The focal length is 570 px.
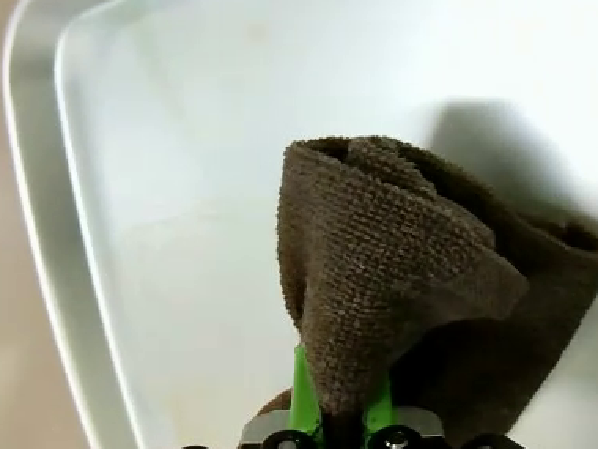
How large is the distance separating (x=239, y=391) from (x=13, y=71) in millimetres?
201

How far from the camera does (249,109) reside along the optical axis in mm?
213

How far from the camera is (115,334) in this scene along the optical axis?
0.310 meters

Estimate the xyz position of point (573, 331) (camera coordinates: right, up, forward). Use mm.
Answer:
(72, -29, 138)

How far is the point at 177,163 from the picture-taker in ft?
0.801

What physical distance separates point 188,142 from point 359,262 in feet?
0.467

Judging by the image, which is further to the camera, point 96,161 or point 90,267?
point 90,267

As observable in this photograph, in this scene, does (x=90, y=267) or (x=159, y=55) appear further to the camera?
(x=90, y=267)

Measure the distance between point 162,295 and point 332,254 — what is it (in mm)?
177

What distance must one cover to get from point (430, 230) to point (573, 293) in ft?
0.176

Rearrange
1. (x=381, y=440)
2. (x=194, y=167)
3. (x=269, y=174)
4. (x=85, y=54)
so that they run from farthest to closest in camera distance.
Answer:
1. (x=85, y=54)
2. (x=194, y=167)
3. (x=269, y=174)
4. (x=381, y=440)

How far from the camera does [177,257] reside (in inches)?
10.25

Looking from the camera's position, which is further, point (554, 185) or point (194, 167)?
point (194, 167)

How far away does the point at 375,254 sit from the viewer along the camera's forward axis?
0.368 feet

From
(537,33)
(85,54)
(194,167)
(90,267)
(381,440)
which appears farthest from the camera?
(90,267)

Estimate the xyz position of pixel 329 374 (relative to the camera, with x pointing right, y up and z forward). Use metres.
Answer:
(0.006, -0.032, 0.118)

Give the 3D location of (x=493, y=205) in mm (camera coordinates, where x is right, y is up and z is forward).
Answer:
(46, 4, 132)

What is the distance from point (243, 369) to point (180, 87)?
4.99 inches

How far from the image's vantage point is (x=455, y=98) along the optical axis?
163mm

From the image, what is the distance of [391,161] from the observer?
0.382 ft

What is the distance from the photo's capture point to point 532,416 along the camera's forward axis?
173 millimetres

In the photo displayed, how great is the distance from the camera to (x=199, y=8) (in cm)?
21.4

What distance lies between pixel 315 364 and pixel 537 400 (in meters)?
0.093
